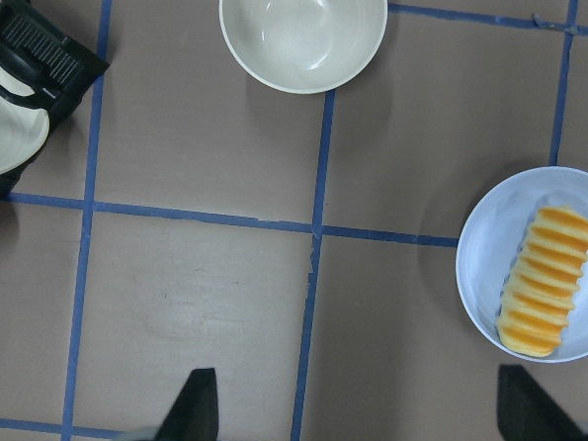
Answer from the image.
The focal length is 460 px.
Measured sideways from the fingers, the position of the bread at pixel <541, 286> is 202 millimetres to the right.
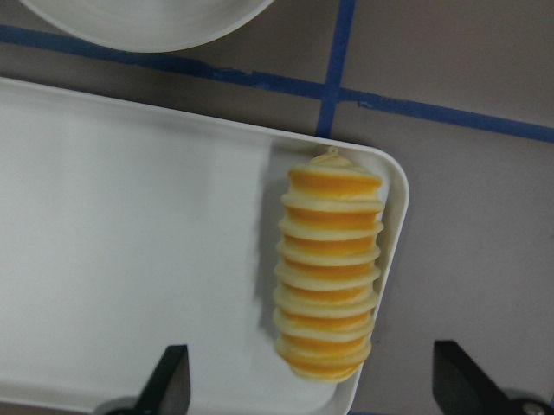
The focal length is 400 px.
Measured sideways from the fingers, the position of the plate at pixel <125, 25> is 100 millimetres to the left.
